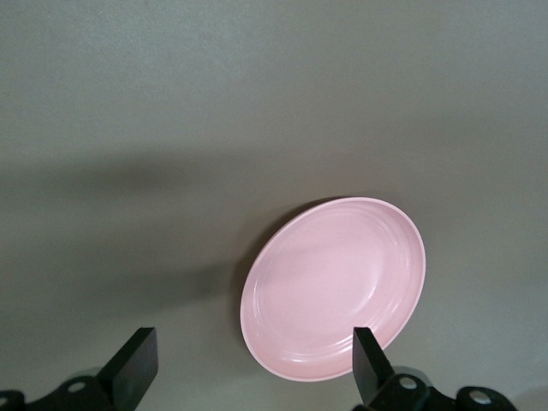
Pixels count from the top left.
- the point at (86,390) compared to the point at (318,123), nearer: the point at (86,390)
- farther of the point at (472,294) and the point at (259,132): the point at (472,294)
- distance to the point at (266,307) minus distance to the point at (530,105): -0.048m
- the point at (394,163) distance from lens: 0.318m
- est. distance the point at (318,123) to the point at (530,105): 0.257m
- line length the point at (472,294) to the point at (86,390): 0.450m
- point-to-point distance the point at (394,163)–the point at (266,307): 0.183m
